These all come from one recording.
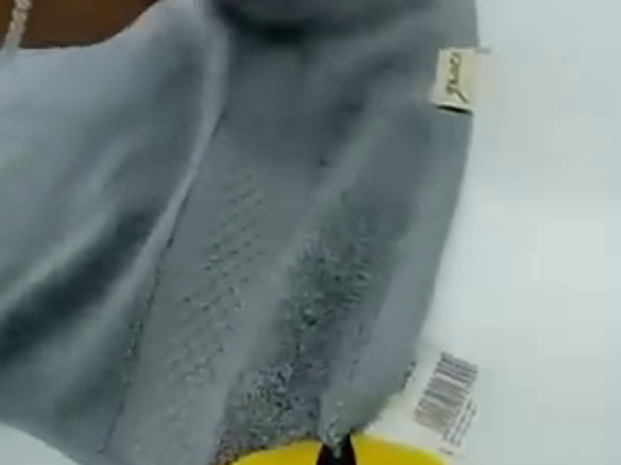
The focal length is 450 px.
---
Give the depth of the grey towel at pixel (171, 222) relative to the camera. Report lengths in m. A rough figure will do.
0.16 m
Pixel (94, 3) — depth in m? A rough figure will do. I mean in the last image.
0.12 m
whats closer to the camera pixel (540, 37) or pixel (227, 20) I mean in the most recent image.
Pixel (540, 37)
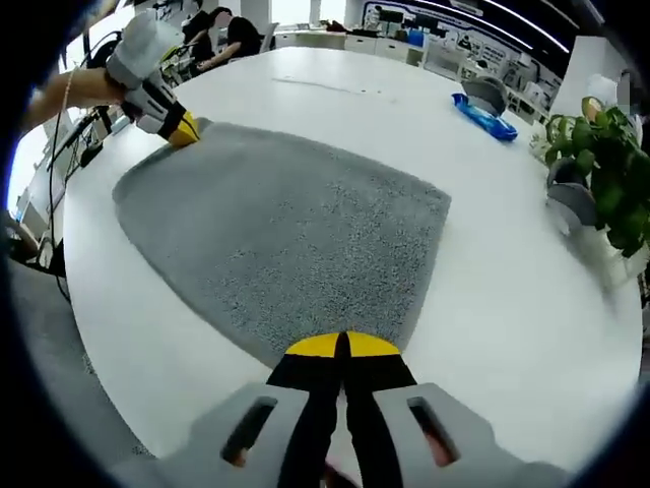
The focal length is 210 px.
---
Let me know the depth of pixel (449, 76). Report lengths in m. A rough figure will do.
1.60 m
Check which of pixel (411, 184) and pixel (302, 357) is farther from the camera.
Pixel (411, 184)
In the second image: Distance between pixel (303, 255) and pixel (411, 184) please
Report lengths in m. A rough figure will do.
0.11 m
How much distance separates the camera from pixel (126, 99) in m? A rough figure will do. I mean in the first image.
0.20 m
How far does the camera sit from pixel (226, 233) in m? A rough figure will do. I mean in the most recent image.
0.14 m
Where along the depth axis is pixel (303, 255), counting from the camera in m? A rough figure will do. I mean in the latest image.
0.14 m
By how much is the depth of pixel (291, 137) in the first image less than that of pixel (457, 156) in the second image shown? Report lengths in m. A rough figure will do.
0.08 m
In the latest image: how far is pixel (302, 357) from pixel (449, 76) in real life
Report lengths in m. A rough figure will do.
2.66 m
